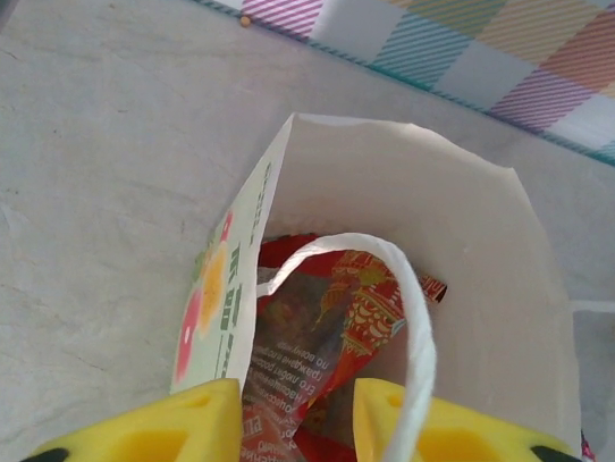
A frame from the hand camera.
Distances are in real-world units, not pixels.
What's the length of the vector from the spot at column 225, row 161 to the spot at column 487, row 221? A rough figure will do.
Approximately 30 centimetres.

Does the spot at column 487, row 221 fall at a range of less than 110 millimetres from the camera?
No.

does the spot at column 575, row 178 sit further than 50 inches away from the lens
No.

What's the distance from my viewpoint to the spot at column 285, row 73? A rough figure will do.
The depth is 52 centimetres.

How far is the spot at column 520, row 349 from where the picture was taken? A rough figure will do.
22 centimetres from the camera.

